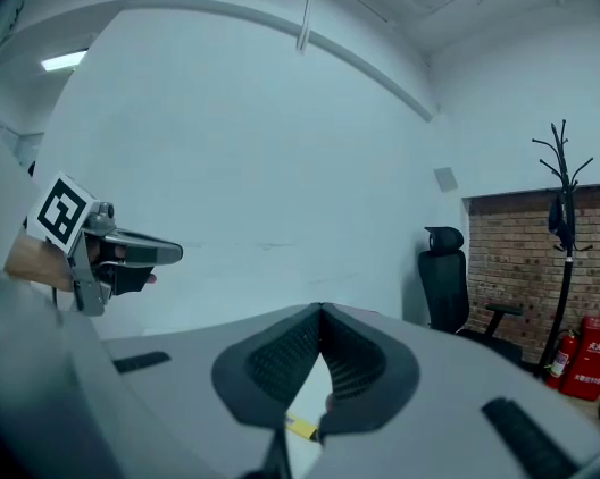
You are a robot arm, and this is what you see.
> How far into the scene is the surface at <474, 262>, counting from the camera? Roughly is fine.
Around 1101 mm.
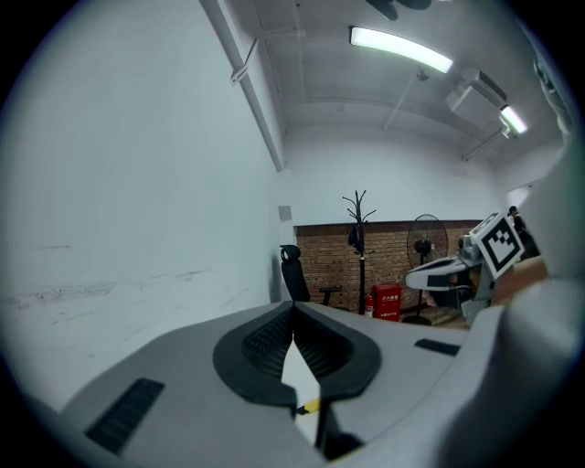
> How far into the scene is the surface at <408, 308>, counting from the camera? Roughly is fine.
Around 1701 mm.
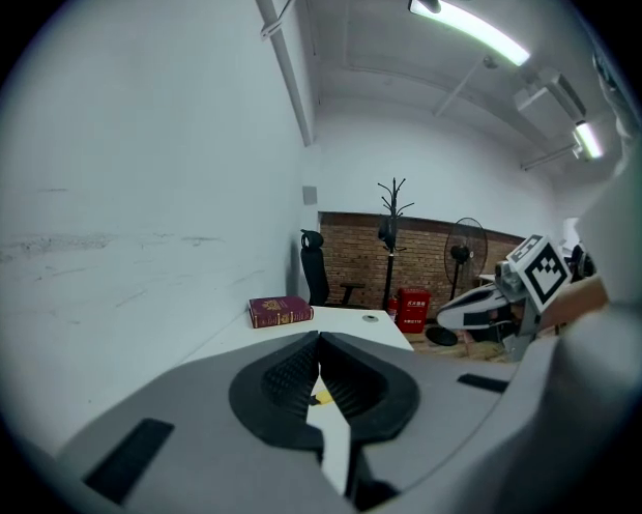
> How far into the scene is the surface at <362, 154>, counting from the camera? Roughly is fine.
Around 1726 mm.
